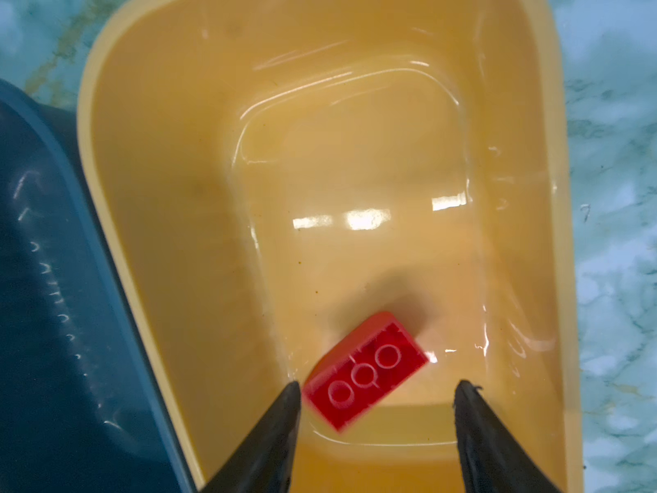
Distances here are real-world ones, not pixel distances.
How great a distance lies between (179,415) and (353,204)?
0.12 metres

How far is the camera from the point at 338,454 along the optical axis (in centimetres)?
19.1

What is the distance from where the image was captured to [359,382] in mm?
139

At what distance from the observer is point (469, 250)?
0.446ft

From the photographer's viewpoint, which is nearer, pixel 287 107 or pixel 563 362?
pixel 563 362

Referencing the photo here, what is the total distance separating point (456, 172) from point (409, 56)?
5.7 cm

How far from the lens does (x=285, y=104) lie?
15.0 centimetres

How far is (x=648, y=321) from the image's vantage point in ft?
0.39

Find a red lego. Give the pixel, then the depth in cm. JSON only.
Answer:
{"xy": [365, 368], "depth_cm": 13.8}

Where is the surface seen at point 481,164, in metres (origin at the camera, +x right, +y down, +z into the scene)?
(0.073, -0.037, 0.122)

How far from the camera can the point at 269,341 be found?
0.612ft

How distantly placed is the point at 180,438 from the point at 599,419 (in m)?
0.22

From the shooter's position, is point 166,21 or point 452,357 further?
point 452,357

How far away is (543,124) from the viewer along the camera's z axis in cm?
6.6

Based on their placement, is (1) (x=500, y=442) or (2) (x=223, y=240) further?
(2) (x=223, y=240)

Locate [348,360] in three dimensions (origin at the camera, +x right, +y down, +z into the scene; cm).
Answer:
(1.1, 5.3, 13.9)

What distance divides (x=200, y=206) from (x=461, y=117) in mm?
137

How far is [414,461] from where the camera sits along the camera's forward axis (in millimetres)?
171
